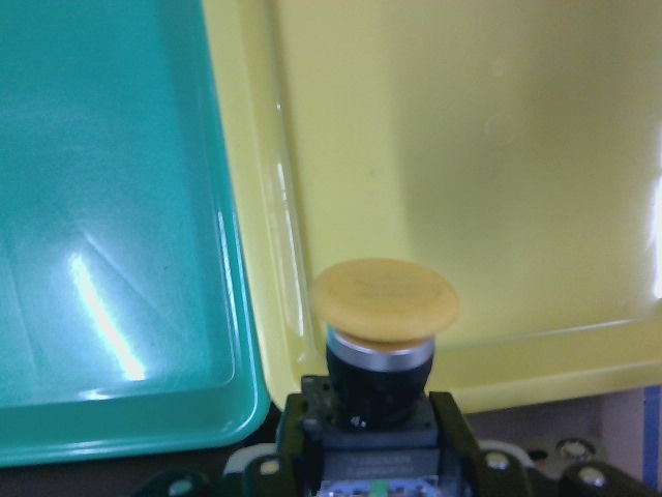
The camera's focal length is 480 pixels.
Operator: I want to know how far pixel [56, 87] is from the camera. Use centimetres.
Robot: 22.5 cm
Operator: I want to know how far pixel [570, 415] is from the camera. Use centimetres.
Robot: 28.3 cm
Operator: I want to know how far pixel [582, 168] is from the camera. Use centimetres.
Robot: 24.8 cm
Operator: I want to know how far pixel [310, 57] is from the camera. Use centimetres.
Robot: 22.8 cm
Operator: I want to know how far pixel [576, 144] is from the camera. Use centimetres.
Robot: 24.5 cm
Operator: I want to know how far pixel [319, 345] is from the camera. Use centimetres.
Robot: 26.2 cm
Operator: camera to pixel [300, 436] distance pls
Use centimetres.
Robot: 12.2 cm
